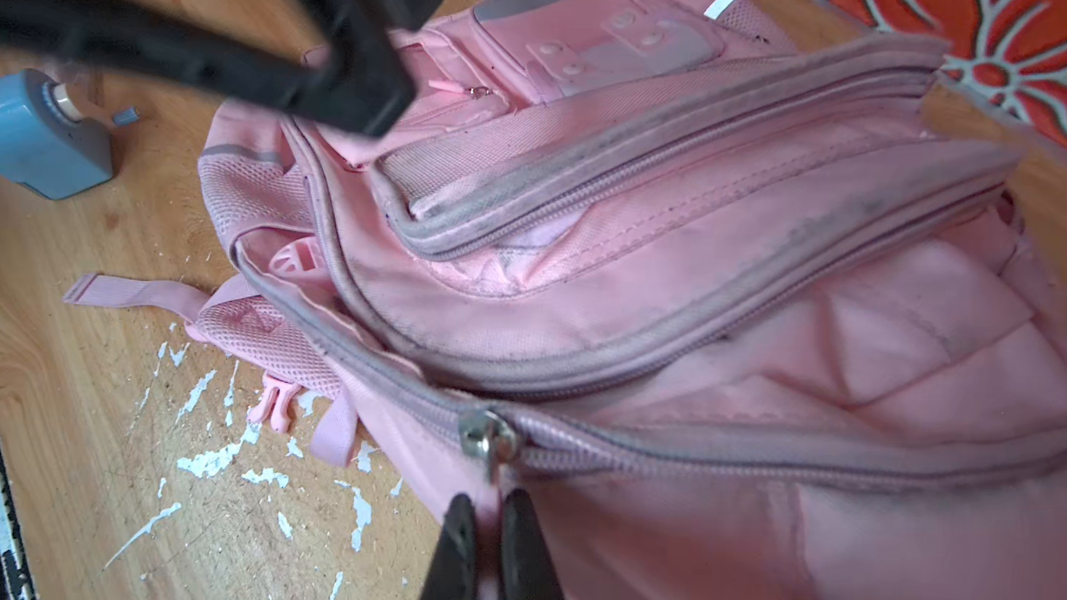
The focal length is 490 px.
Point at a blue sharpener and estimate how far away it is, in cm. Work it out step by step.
Position in the image: (15, 128)
Edge pixels: (11, 179), (53, 81)
Size in the image = sqrt((53 - 11)^2 + (179 - 81)^2) = 107 px
True size ≈ 7.9 cm
Distance from the camera = focal length * true size / size in the image = 490 * 7.9 / 107 = 36.2 cm
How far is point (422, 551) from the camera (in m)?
0.28
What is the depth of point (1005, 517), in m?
0.10
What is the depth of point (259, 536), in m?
0.29
